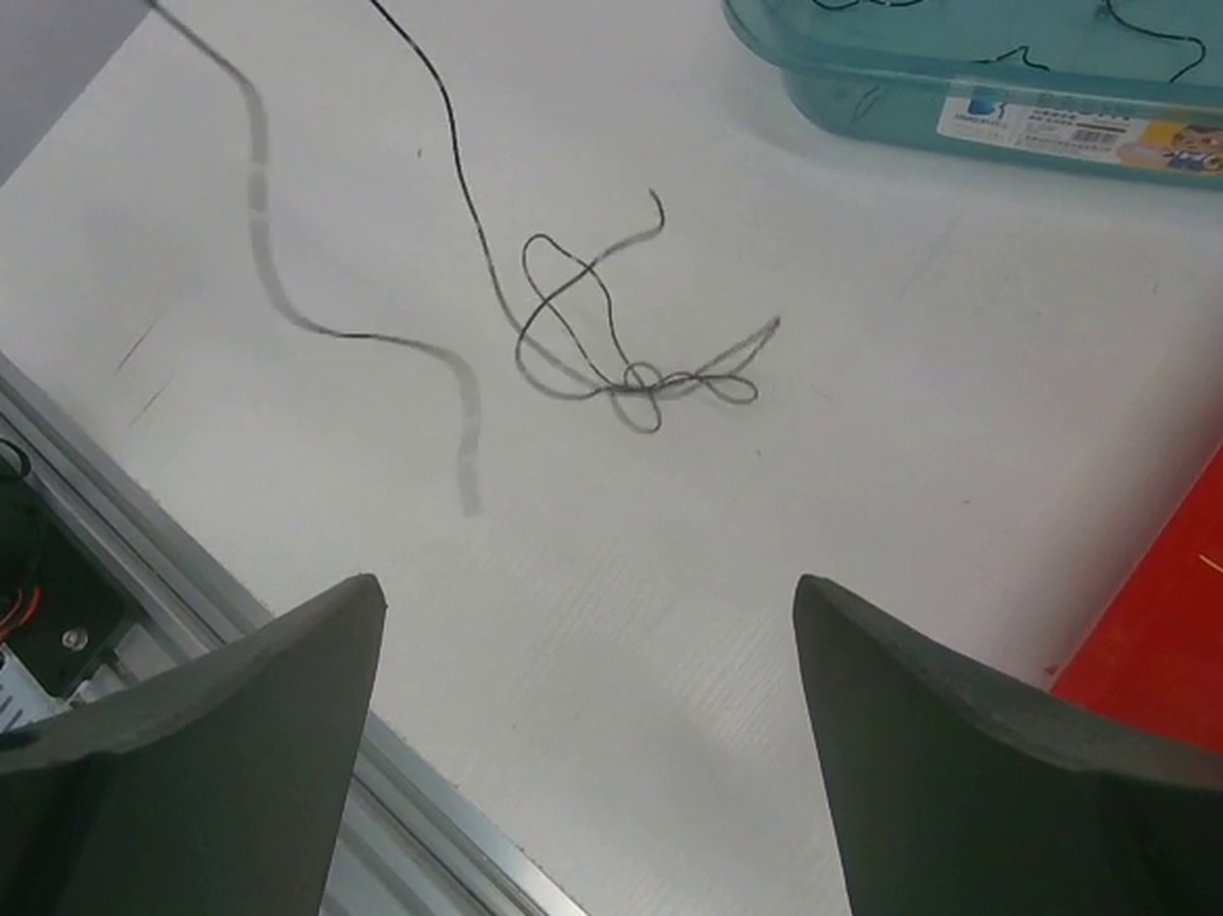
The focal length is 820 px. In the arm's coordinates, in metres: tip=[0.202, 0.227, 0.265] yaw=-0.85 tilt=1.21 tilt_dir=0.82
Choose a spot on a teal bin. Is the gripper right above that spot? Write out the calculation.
Teal bin: pixel (1113, 88)
Where the gripper would land: (715, 710)
Gap right in the image ≈ 0.185 m
Gap up in the image ≈ 0.244 m
Image right, in the arm's axes = (cos(yaw), sin(yaw)) = (cos(-0.85), sin(-0.85)) = (0.660, -0.751)
Image up, in the arm's axes = (-sin(yaw), cos(yaw)) = (0.751, 0.660)
Move = gap right × image right + gap up × image up = 0.185 × (0.660, -0.751) + 0.244 × (0.751, 0.660) = (0.305, 0.022) m
New position = tip + move = (0.202, 0.227) + (0.305, 0.022) = (0.507, 0.249) m
Length of the move = √(0.305² + 0.022²) = 0.306 m
Lined up (within 0.02 m)? 0.306 ≥ 0.02, so no
